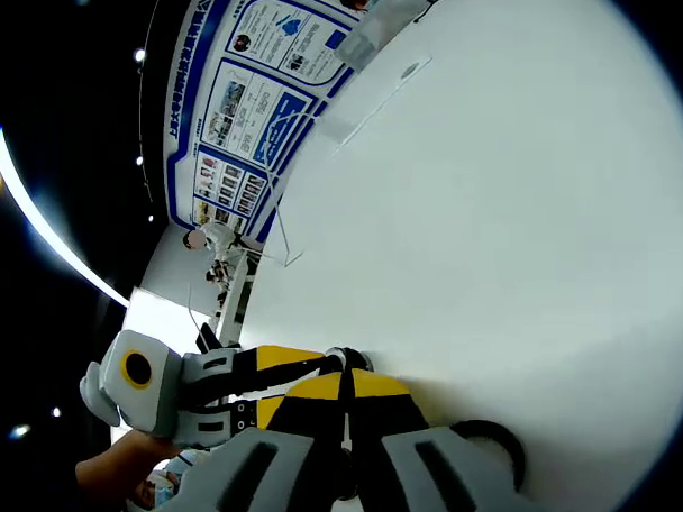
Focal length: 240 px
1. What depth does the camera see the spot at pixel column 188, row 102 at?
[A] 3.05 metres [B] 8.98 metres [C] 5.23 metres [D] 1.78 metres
D
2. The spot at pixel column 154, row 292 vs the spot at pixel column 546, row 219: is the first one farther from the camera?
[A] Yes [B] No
A
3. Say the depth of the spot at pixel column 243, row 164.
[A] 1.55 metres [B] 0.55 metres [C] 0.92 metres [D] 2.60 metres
D
